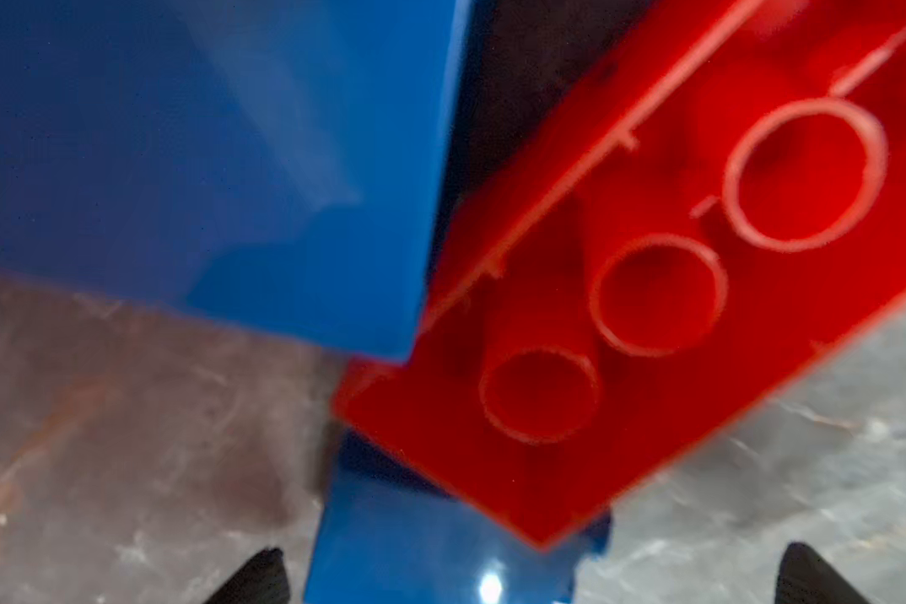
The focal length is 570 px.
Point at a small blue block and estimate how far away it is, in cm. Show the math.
Location: (428, 576)
Opposite edges: (321, 517), (572, 599)
Apparent span = √((572 - 321)² + (599 - 517)²) = 264 px
Physical span ≈ 4.0 cm
Distance from the camera = focal length × physical span / apparent span = 570 × 4.0 / 264 = 8.6 cm
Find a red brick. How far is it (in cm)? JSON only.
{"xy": [736, 210], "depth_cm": 4.9}
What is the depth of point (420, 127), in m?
0.037
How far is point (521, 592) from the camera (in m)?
0.087
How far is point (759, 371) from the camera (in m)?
0.057
